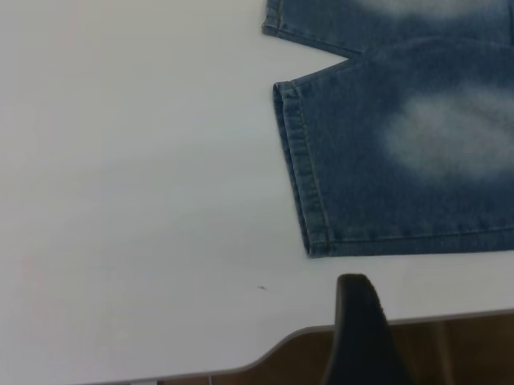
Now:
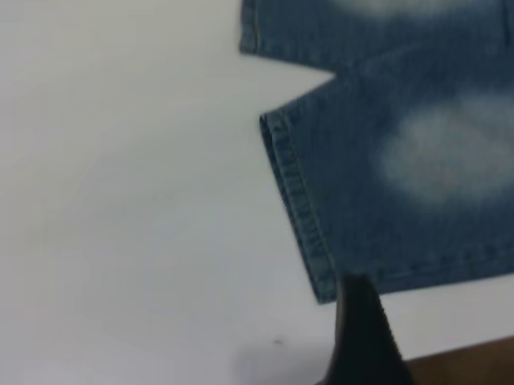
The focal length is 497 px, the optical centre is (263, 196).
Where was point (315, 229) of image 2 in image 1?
[314, 188]
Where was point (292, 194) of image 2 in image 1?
[295, 154]
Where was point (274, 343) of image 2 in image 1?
[260, 286]
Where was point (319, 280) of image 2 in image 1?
[311, 232]
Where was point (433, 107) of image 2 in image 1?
[439, 93]
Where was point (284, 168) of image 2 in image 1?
[291, 132]
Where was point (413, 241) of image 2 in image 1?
[408, 208]
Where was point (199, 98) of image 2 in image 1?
[220, 68]
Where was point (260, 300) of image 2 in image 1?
[251, 247]
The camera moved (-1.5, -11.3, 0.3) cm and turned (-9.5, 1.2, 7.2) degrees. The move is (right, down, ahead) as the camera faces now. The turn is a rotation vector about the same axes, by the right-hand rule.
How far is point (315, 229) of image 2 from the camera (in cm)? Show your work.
Match in image 1: (314, 188)
Lens distortion: small
Corrected for the turn = (314, 188) rotated by (9.5, -1.2, -7.2) degrees = (298, 99)
Disparity in y = 99 - 229 = -130 px
Pixels from centre = 99 - 196 = -97 px
Depth = (focal length · move down - pixels from centre · move ahead) / disparity = (497 · (-11.3) - (-97) · 0.3) / (-130) = (-5616.1 - (-29.1)) / (-130) = -5587 / (-130) = 43.0 cm
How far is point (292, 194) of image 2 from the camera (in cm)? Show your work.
Match in image 1: (295, 154)
Lens distortion: small
Corrected for the turn = (295, 154) rotated by (9.5, -1.2, -7.2) degrees = (274, 66)
Disparity in y = 66 - 194 = -128 px
Pixels from centre = 66 - 196 = -130 px
Depth = (focal length · move down - pixels from centre · move ahead) / disparity = (497 · (-11.3) - (-130) · 0.3) / (-128) = (-5616.1 - (-39)) / (-128) = -5577.1 / (-128) = 43.6 cm
